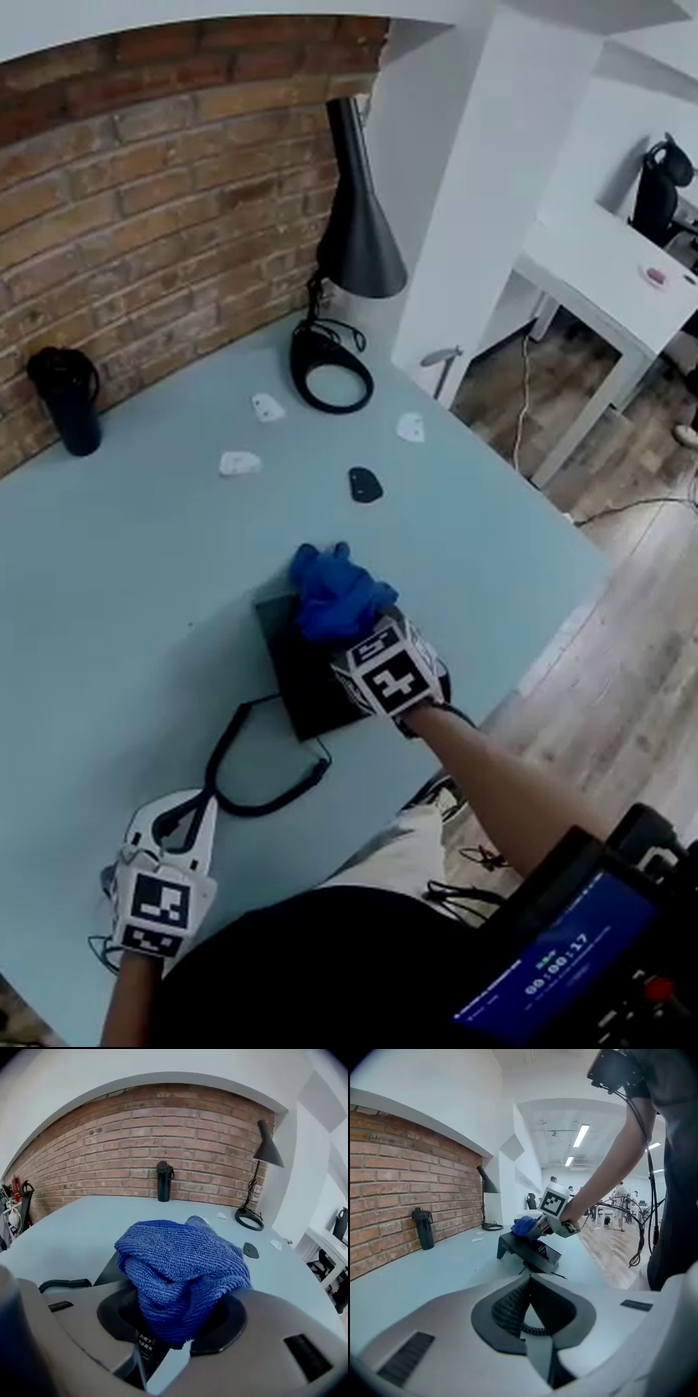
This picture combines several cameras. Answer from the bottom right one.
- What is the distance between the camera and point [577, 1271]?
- 285 millimeters.
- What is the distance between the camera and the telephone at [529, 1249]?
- 317 millimeters.
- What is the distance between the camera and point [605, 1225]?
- 3981 millimeters.
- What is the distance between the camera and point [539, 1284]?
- 86 millimeters.
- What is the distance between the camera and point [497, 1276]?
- 281 millimeters.
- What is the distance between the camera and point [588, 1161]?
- 4396 millimeters.
